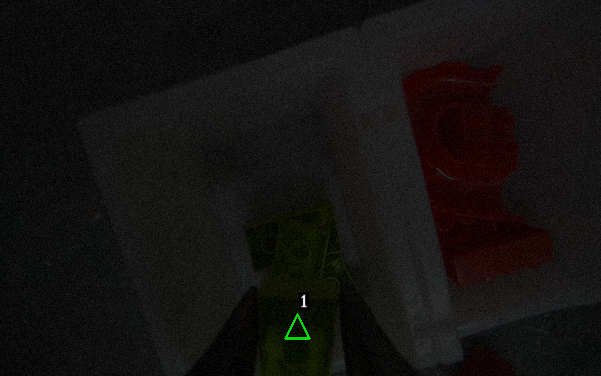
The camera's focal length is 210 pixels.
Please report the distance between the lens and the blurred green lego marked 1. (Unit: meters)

0.081 m

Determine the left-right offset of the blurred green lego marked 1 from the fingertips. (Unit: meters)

0.001 m to the left

